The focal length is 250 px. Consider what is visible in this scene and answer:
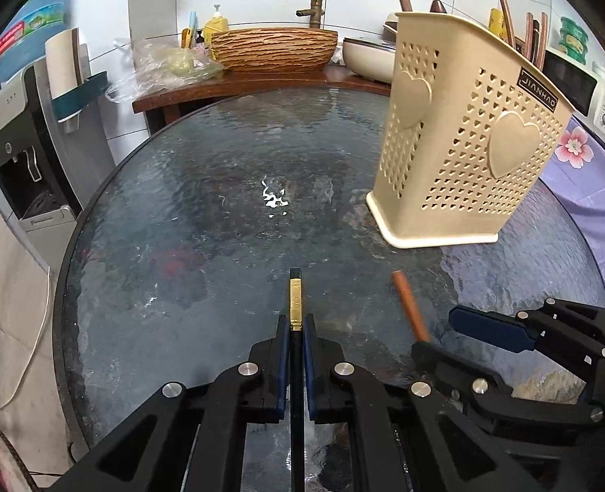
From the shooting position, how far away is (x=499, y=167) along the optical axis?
0.382ft

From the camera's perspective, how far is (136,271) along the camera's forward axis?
0.145m

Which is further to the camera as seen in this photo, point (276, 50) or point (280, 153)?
point (276, 50)

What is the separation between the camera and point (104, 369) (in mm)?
98

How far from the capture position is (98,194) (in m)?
0.202

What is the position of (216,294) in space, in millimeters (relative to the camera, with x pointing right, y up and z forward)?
(-52, -29, 140)

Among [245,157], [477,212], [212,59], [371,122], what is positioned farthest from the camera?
[212,59]

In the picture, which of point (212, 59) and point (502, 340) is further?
point (212, 59)

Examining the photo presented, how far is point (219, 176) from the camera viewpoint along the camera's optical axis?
220 mm

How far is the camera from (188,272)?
5.85 inches

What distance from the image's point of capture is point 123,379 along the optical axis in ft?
0.320

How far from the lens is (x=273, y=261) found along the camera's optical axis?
159mm

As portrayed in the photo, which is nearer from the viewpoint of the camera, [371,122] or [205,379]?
[205,379]

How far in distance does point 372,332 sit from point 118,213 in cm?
23.3

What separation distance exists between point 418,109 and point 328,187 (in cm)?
11.5

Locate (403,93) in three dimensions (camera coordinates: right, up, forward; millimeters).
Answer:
(61, 93, 120)

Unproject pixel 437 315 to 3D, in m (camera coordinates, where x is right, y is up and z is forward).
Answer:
(0.087, -0.044, 0.137)

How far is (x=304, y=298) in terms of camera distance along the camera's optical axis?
142 millimetres

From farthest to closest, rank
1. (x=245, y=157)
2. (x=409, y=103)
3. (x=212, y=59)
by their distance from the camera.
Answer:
1. (x=212, y=59)
2. (x=245, y=157)
3. (x=409, y=103)

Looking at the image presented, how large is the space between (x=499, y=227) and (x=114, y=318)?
1.025 feet

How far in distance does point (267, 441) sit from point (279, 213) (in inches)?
6.03

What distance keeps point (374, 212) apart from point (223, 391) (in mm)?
167
